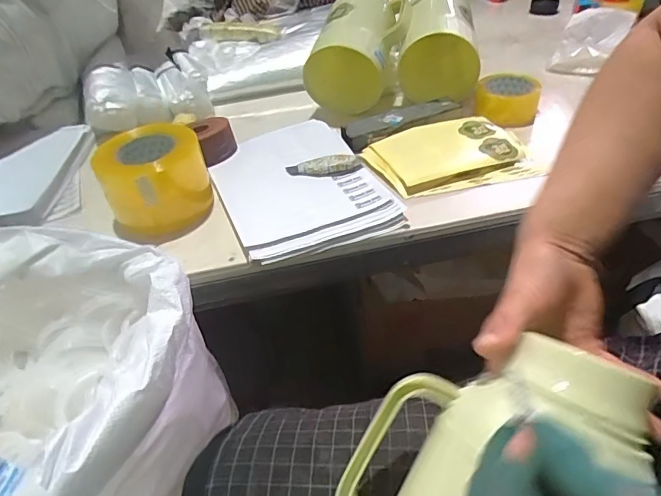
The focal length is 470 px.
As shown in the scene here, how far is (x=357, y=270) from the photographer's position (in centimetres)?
62.9

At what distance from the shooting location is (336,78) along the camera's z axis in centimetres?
85.4

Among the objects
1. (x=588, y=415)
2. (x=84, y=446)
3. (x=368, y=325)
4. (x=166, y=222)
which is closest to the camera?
(x=588, y=415)

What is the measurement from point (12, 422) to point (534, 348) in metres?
0.47

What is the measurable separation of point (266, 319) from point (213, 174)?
0.962ft

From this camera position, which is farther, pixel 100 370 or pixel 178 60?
pixel 178 60

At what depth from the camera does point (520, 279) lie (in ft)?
1.08

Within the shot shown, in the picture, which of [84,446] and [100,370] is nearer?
[84,446]

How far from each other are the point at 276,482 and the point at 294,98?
80.8cm

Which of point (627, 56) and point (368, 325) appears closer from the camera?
point (627, 56)

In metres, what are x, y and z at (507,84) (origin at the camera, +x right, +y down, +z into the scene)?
(0.301, -0.279, 0.804)

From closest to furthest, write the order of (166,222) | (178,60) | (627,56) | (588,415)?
(588,415)
(627,56)
(166,222)
(178,60)

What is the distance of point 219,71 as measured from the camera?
0.97 m

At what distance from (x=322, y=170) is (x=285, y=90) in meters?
0.38

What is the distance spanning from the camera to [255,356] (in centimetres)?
93.9

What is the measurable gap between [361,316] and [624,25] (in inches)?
28.25

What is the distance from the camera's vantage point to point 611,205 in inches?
13.87

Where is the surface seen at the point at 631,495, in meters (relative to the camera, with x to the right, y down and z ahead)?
(0.123, 0.101, 0.192)

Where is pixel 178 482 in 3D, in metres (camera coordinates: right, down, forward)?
(-0.132, 0.204, 0.409)

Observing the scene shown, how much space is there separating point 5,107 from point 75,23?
0.734 feet

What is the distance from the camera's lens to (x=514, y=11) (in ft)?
3.89

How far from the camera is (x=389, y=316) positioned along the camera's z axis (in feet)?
2.93

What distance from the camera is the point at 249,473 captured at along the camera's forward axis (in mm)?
359
